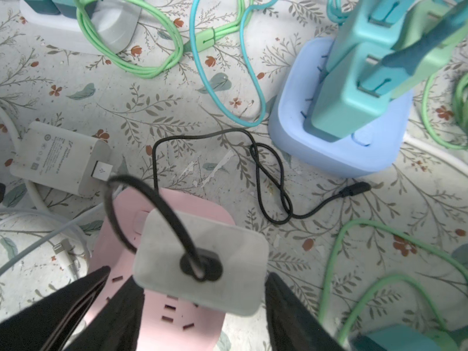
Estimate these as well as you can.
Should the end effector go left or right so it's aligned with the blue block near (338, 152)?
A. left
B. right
B
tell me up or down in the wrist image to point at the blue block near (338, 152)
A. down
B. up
B
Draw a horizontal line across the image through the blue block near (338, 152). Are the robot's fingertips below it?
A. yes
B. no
A
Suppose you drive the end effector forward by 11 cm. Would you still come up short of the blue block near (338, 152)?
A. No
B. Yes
A
